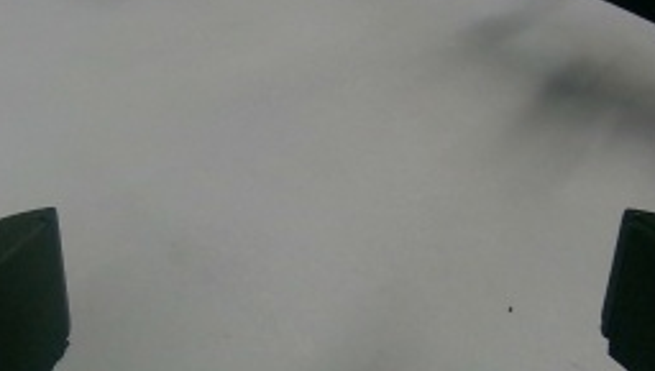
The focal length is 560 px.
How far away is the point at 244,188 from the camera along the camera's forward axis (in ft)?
0.737

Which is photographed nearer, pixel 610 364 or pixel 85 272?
pixel 85 272

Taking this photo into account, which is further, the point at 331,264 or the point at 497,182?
the point at 497,182

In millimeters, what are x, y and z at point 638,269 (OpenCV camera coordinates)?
(45, 12, 84)

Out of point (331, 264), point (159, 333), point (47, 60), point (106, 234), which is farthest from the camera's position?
point (47, 60)

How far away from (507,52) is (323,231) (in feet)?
0.794

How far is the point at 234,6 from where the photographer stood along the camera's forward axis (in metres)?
0.332

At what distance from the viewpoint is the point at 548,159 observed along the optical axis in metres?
0.311

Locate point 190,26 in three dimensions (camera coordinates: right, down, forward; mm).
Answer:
(-76, -87, 300)

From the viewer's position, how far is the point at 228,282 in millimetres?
190

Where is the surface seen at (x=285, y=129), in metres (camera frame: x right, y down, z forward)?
(-0.020, -0.026, 0.261)

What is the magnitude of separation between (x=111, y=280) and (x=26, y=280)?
0.109m

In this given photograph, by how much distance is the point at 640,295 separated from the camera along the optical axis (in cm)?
8.4

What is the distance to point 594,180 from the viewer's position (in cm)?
30.8

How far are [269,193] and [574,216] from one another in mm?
153

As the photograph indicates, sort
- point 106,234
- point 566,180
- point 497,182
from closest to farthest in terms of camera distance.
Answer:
point 106,234
point 497,182
point 566,180

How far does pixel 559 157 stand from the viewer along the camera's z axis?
0.315 m

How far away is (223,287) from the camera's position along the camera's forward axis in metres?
0.187

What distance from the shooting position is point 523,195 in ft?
0.916

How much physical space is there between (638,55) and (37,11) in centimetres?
43.8

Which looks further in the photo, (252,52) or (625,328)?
(252,52)

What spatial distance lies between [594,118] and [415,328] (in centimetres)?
23.0

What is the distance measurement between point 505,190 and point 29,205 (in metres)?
0.211
